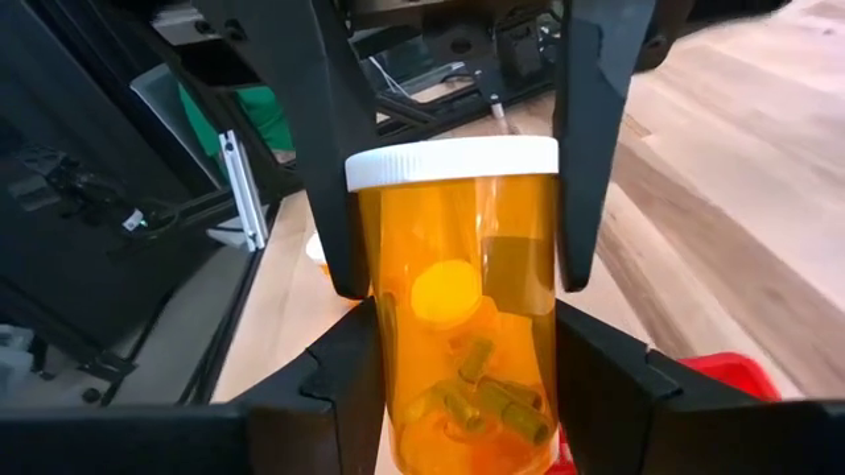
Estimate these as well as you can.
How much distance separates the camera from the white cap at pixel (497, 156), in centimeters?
About 7.4 centimeters
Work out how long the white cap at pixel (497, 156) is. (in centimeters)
About 4.1 centimeters
